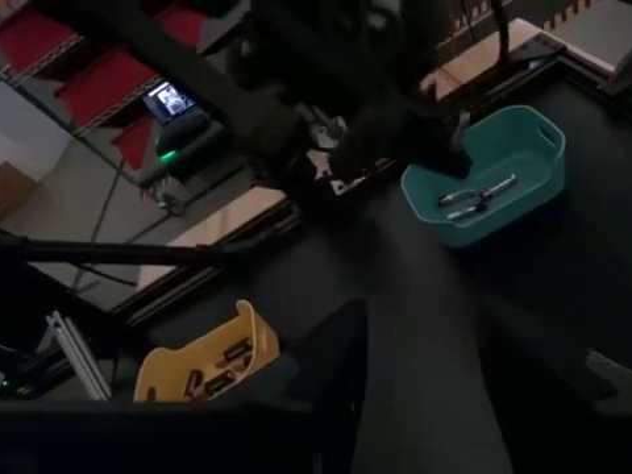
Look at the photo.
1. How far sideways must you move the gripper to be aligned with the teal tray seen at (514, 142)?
From here, 0.139m to the right.
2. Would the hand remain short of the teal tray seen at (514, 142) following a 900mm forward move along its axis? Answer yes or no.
No
